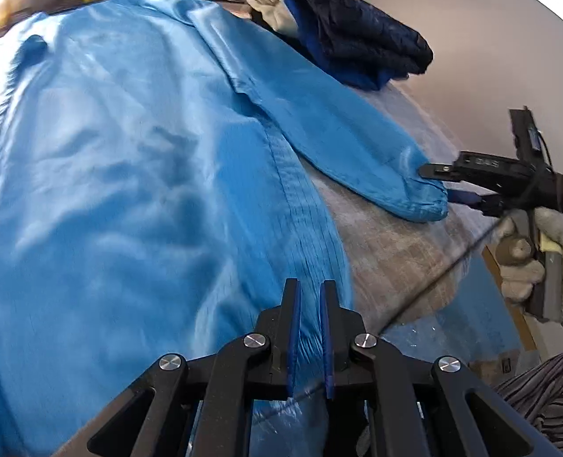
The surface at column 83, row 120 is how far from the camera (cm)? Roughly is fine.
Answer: 19 centimeters
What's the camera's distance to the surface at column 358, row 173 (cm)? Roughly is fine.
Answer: 27 centimeters
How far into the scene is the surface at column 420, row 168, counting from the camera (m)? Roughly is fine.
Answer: 0.29 meters
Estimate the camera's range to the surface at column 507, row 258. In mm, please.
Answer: 210 millimeters
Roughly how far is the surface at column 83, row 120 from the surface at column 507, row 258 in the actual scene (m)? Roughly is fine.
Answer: 0.44 meters
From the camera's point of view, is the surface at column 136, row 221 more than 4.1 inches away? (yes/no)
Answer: Yes
